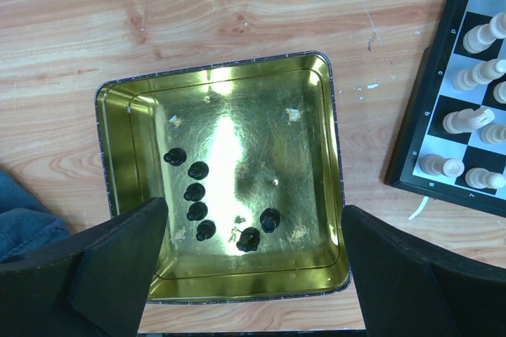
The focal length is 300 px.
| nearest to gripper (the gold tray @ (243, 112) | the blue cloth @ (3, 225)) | The gold tray. |
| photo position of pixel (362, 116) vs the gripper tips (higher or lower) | Higher. |
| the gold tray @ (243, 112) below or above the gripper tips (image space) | Above. |
